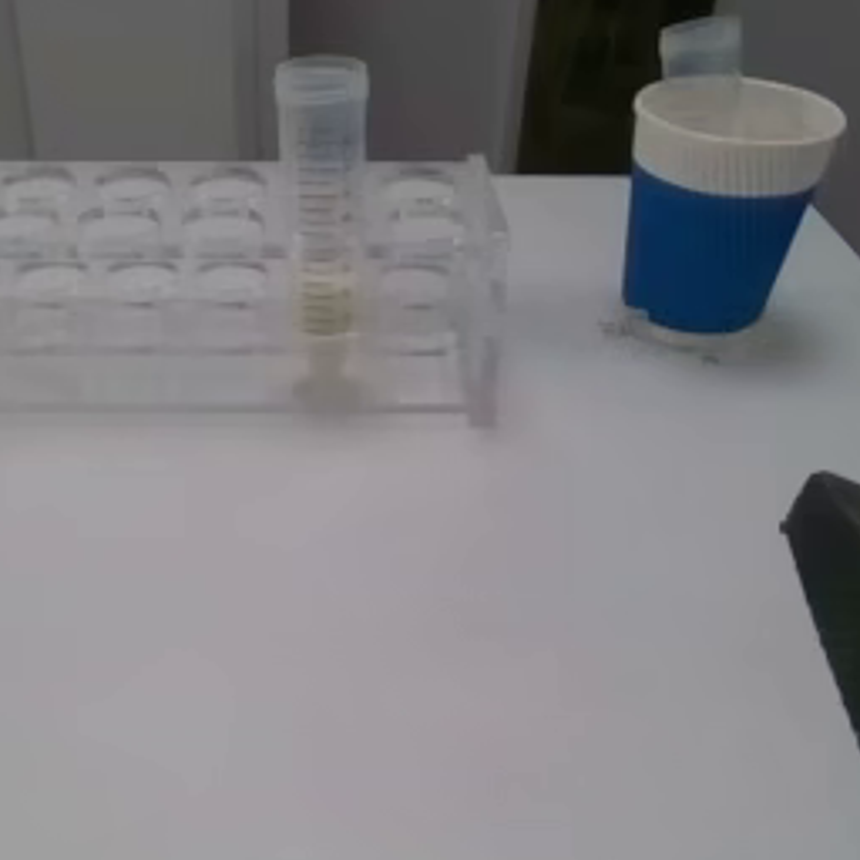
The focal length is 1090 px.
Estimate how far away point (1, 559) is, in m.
0.35
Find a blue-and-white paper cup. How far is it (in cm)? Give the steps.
Position in the image: (690, 209)
Edge pixels: (725, 334), (742, 80)
Size in pixels = sqrt((742 - 725)^2 + (334 - 80)^2) = 255 px
Physical size: about 10.1 cm
Distance = focal length * physical size / size in pixels = 1090 * 10.1 / 255 = 43.2 cm
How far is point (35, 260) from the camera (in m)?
0.40
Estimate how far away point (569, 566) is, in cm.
35.0
